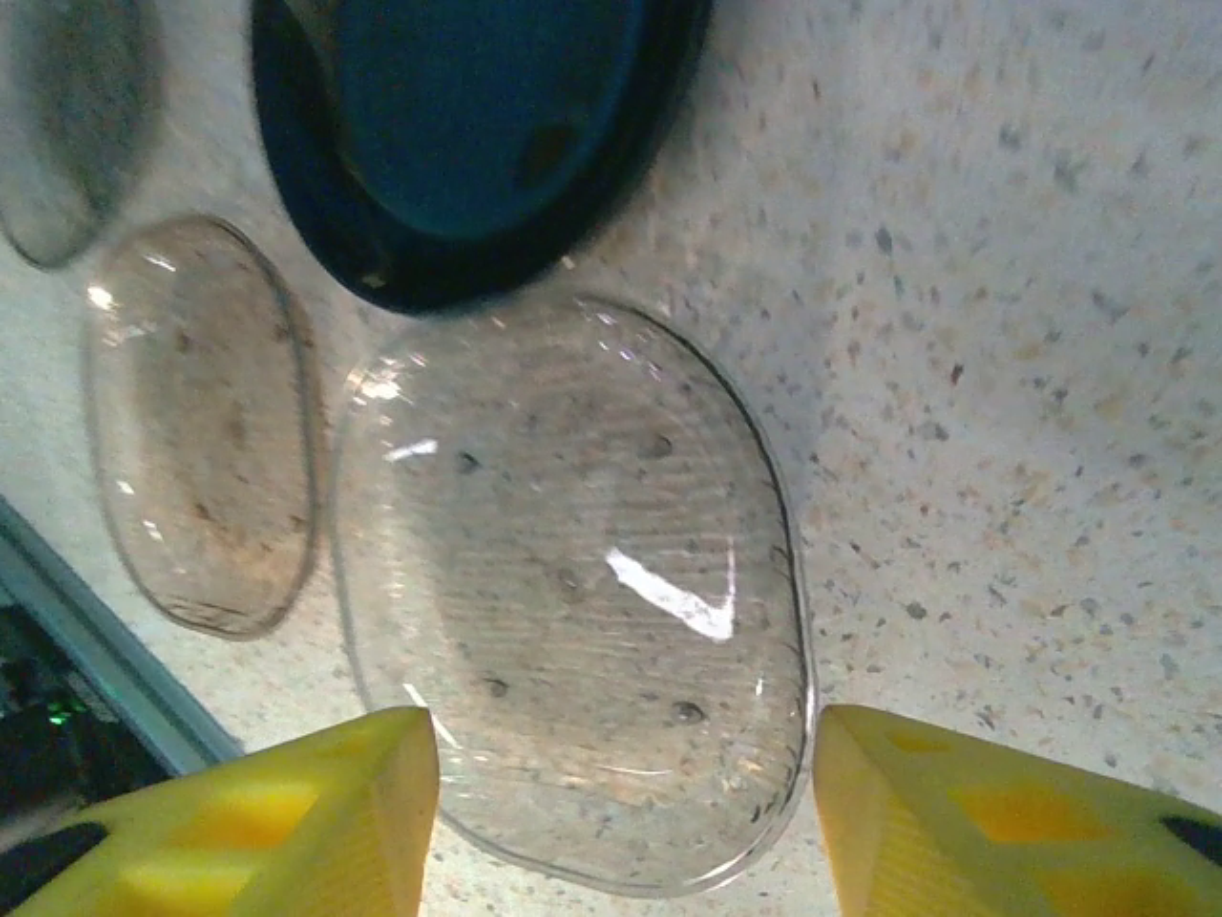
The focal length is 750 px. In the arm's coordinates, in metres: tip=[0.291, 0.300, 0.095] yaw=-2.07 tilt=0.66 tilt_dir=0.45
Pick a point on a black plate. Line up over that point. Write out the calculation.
Black plate: at (430, 266)
Spot straight below the gripper: (826, 593)
Offset right in the image ~ -0.097 m
Offset up in the image ~ 0.077 m
Image right, in the arm's axes = (cos(yaw), sin(yaw)) = (cos(-2.07), sin(-2.07)) = (-0.479, -0.878)
Image up, in the arm's axes = (-sin(yaw), cos(yaw)) = (0.878, -0.479)
Move = offset right * image right + offset up * image up = -0.097 * (-0.479, -0.878) + 0.077 * (0.878, -0.479) = (0.114, 0.048) m
Goal = tip + move = (0.291, 0.300) + (0.114, 0.048) = (0.405, 0.348) m
Length of the move = sqrt(0.114**2 + 0.048**2) = 0.124 m
Lined up before the move (within 0.02 m)? 0.124 >= 0.02, so no
